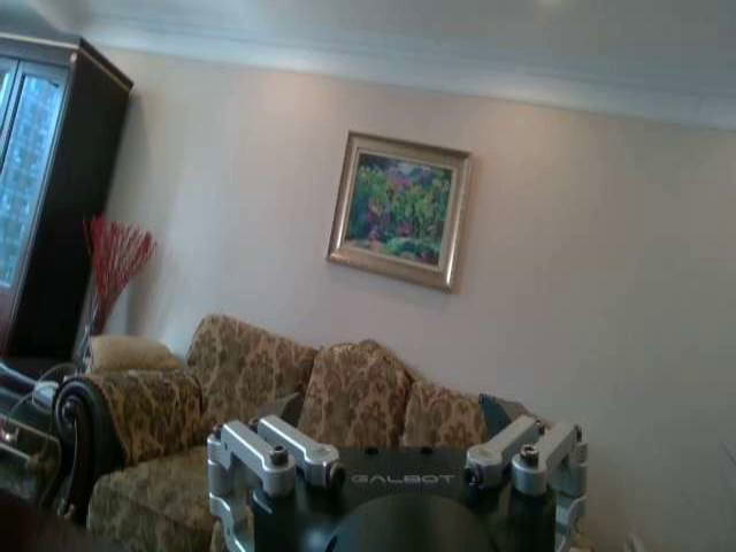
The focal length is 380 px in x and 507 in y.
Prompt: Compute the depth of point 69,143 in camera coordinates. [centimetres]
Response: Looks like 249.1 centimetres.

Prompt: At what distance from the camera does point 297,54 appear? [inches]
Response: Point 297,54 sits about 103.9 inches away.

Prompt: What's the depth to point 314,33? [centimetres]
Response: Maybe 256.1 centimetres.

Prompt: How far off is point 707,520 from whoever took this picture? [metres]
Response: That's 1.863 metres.

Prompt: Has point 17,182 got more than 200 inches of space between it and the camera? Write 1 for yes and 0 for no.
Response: 0

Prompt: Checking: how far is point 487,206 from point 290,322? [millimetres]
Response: Close to 1349 millimetres.

